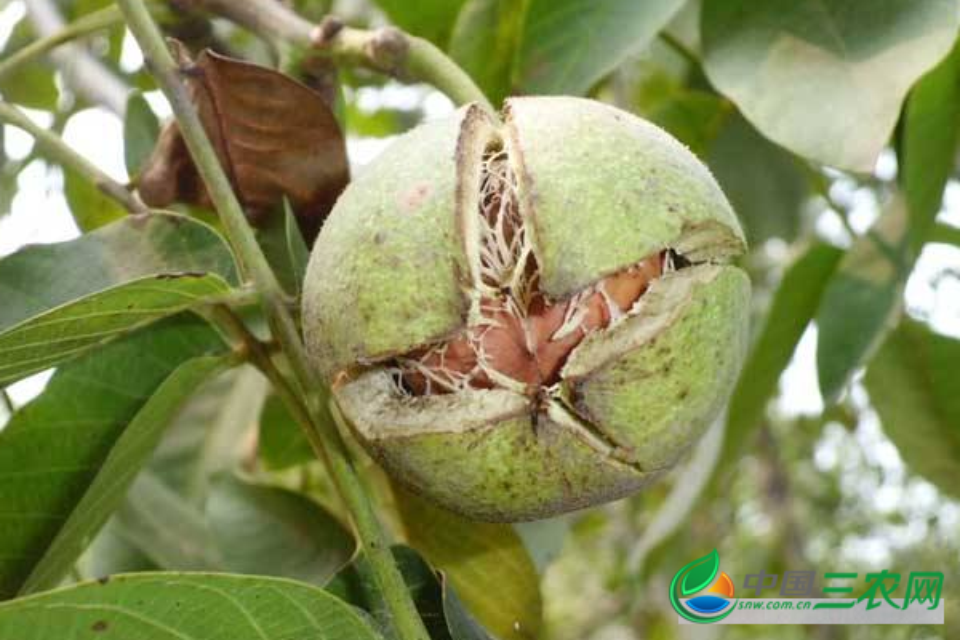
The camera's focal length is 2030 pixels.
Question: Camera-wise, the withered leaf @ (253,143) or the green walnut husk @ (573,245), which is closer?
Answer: the green walnut husk

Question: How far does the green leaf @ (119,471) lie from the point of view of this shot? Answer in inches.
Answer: approx. 9.8 inches

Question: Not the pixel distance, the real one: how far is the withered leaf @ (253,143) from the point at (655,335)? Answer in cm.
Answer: approx. 7.6 centimetres

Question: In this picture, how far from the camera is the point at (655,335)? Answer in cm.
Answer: approx. 21.9 centimetres

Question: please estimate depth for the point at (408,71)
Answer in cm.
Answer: approx. 27.0 centimetres

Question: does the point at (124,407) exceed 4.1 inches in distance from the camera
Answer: yes

